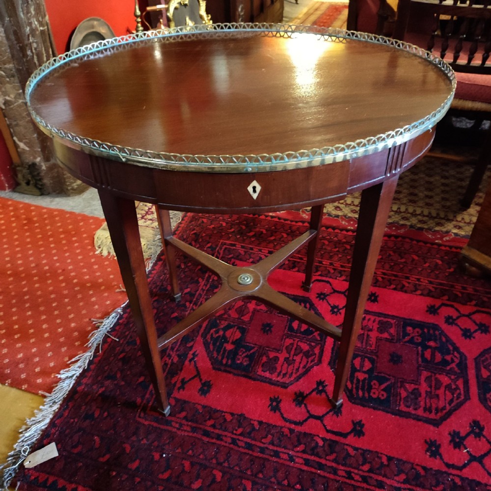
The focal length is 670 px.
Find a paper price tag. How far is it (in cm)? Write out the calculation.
Pixel: (41, 455)
Edge pixels: (24, 465), (56, 447)
Size in pixels = sqrt((56 - 24)^2 + (465 - 447)^2) = 37 px
True size ≈ 8.3 cm
Depth = focal length * true size / size in pixels = 670 * 8.3 / 37 = 150.3 cm
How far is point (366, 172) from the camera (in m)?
1.16
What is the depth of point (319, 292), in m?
1.98
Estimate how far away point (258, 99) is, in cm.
128.0
